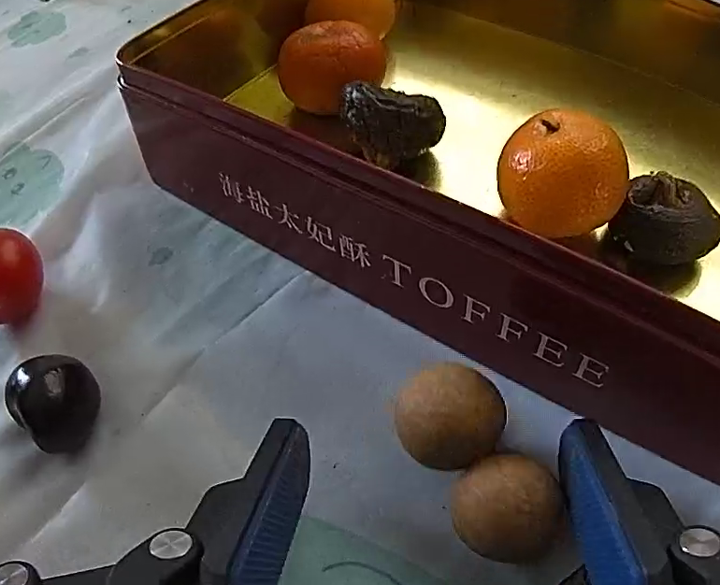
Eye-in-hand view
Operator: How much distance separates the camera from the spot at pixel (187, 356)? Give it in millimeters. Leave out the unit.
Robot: 157
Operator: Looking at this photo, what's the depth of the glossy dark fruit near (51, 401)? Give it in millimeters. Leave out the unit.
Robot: 130
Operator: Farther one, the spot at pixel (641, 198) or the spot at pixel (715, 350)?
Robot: spot at pixel (641, 198)
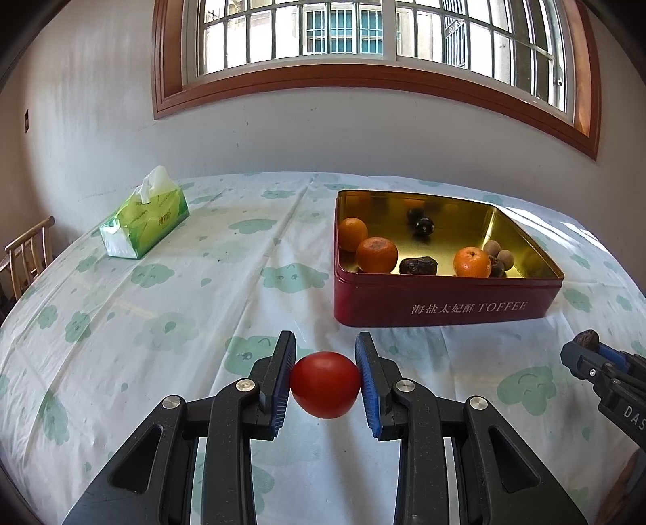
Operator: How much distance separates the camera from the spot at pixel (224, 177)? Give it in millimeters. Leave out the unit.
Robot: 541
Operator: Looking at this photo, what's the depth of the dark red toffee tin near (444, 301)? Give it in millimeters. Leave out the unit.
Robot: 174
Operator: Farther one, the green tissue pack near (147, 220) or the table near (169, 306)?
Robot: green tissue pack
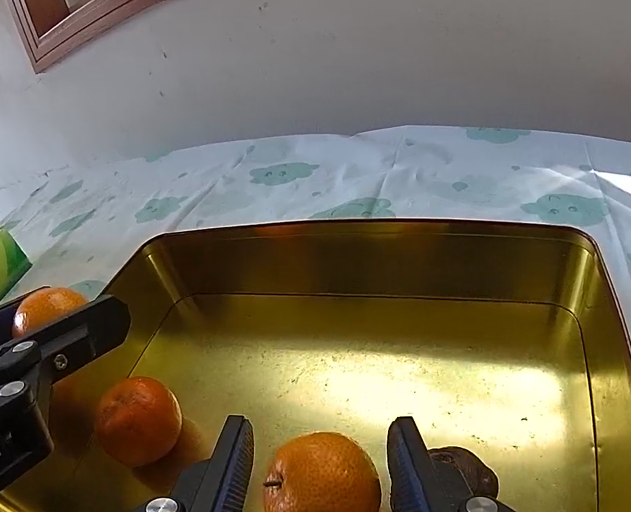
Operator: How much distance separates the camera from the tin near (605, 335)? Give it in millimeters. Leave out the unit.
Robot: 131
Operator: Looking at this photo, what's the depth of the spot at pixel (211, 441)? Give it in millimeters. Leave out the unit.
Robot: 173
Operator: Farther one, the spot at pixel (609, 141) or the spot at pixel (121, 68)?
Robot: spot at pixel (121, 68)
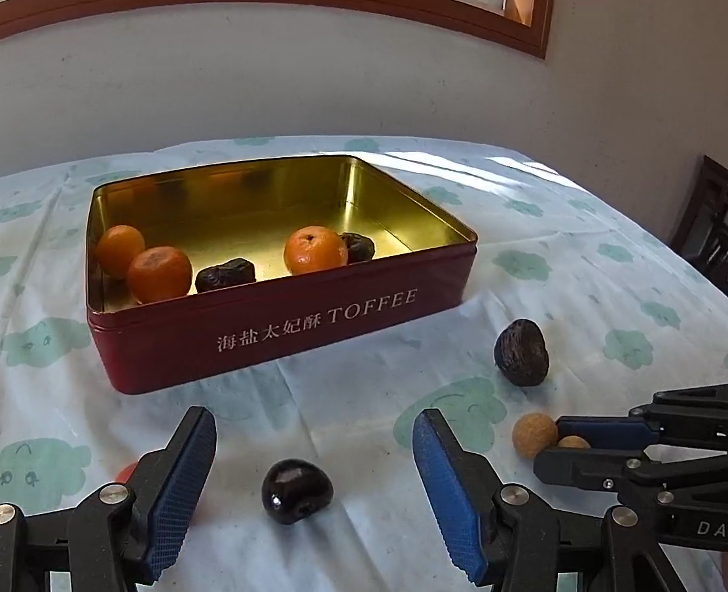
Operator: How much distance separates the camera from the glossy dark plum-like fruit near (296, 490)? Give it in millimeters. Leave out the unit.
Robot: 135
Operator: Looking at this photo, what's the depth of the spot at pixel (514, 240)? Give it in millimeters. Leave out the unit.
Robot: 390
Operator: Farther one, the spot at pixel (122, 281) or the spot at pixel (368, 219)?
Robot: spot at pixel (368, 219)
